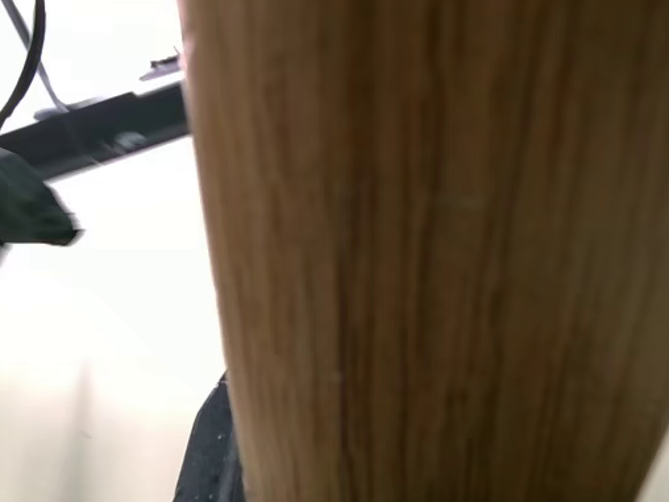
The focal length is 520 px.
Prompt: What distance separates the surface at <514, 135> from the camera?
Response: roughly 3.7 cm

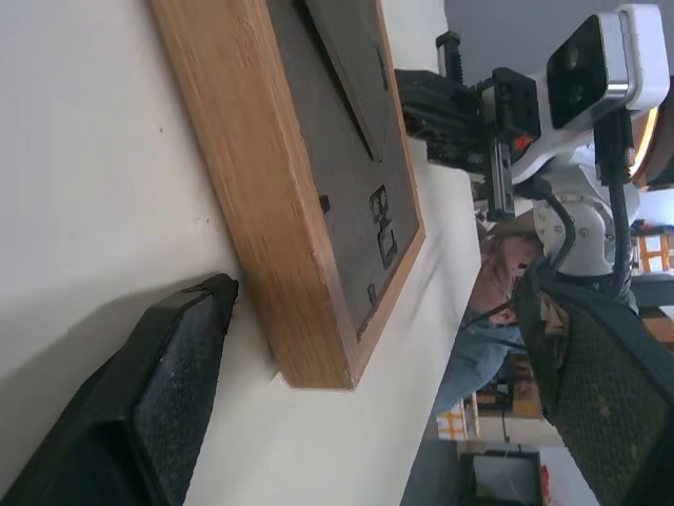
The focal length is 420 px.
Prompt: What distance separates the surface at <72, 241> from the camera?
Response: roughly 7.1 cm

